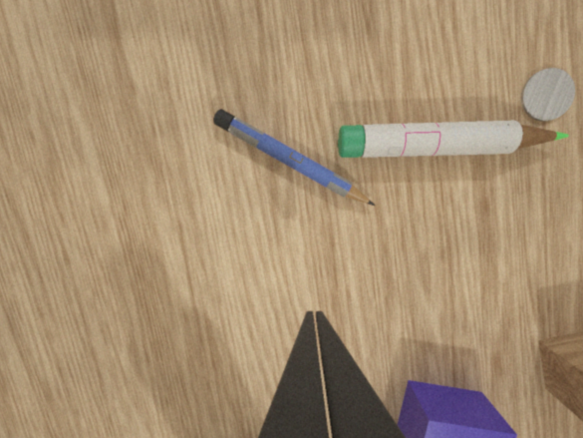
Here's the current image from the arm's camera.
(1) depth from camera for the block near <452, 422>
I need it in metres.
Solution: approximately 0.147 metres
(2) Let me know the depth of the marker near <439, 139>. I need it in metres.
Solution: approximately 0.135 metres
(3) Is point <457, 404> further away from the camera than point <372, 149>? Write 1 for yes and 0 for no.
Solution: 1
